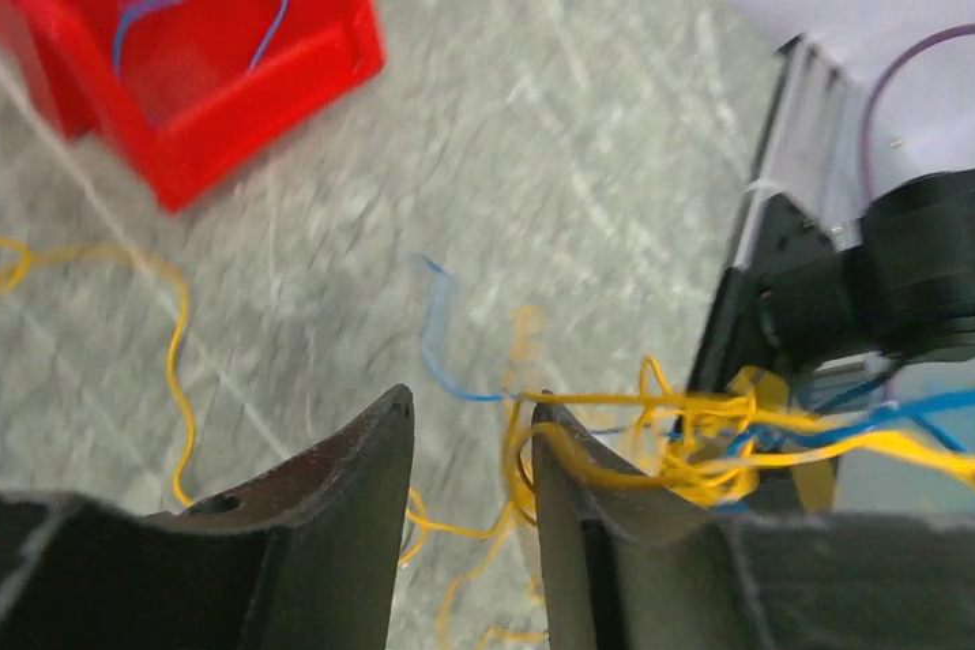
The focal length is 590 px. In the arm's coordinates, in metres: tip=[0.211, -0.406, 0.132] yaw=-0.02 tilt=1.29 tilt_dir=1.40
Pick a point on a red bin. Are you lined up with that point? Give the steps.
Red bin: pixel (191, 109)
Going straight down, the gripper lands at: (354, 457)
Offset right in the picture ≈ -0.082 m
Offset up in the picture ≈ 0.107 m
Picture right, in the arm's axes = (cos(yaw), sin(yaw)) = (cos(-0.02), sin(-0.02)) = (1.000, -0.020)
Picture up, in the arm's axes = (-sin(yaw), cos(yaw)) = (0.020, 1.000)
Move = offset right × picture right + offset up × picture up = -0.082 × (1.000, -0.020) + 0.107 × (0.020, 1.000) = (-0.080, 0.109) m
Target = tip + move = (0.211, -0.406) + (-0.080, 0.109) = (0.131, -0.297) m
Length of the move = √((-0.080)² + 0.109²) = 0.135 m
Lined up (within 0.02 m)? 0.135 ≥ 0.02, so no
